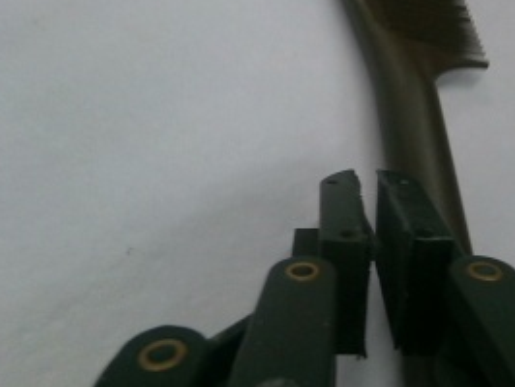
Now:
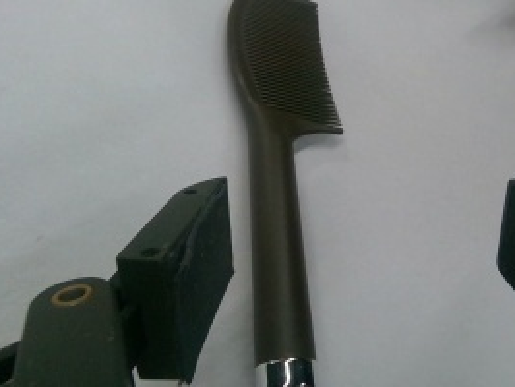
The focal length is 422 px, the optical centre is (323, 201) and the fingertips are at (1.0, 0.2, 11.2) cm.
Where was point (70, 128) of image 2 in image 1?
[139, 82]
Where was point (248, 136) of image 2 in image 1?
[369, 75]
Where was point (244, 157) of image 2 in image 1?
[369, 107]
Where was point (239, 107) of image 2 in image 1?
[350, 33]
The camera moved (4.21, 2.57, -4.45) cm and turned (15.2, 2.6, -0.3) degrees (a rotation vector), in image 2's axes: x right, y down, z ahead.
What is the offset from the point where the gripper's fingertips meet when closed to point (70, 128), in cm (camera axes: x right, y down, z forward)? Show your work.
Same point in image 1: (139, 82)
Lens distortion: small
Corrected for the turn = (139, 82) rotated by (-15.2, -2.6, 0.3) degrees = (124, 195)
Disparity in y = 195 - 128 = 67 px
Pixels from centre = 195 - 201 = -6 px
Depth = (focal length * move down - pixels from centre * move ahead) / disparity = (422 * 2.57 - (-6) * (-4.45)) / 67 = (1084.54 - 26.7) / 67 = 1057.84 / 67 = 15.8 cm
Right of the camera = (x - centre x) * depth / focal length = (70 - 323) * 15.8 / 422 = -9.5 cm
Down from the camera = (y - centre y) * depth / focal length = (128 - 201) * 15.8 / 422 = -2.7 cm
From the fingertips = (right, down, depth) - fingertips = (-9.5, -2.7, 15.8) - (1.0, 0.2, 11.2) = (-10.5, -2.9, 4.6) cm
Would closing now pinch that exact spot? no
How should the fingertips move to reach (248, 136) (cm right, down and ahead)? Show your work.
Same point in image 1: (369, 75)
Lens distortion: small
Corrected for the turn = (369, 75) rotated by (-15.2, -2.6, 0.3) degrees = (348, 191)
Disparity in x = 348 - 248 = 100 px
Pixels from centre = 348 - 323 = 25 px
Depth = (focal length * move right - pixels from centre * move ahead) / disparity = (422 * 4.21 - 25 * (-4.45)) / 100 = (1776.62 - (-111.25)) / 100 = 1887.87 / 100 = 18.9 cm
Right of the camera = (x - centre x) * depth / focal length = (248 - 323) * 18.9 / 422 = -3.4 cm
Down from the camera = (y - centre y) * depth / focal length = (136 - 201) * 18.9 / 422 = -2.9 cm
From the fingertips = (right, down, depth) - fingertips = (-3.4, -2.9, 18.9) - (1.0, 0.2, 11.2) = (-4.4, -3.1, 7.7) cm
Would closing now pinch that exact spot? no
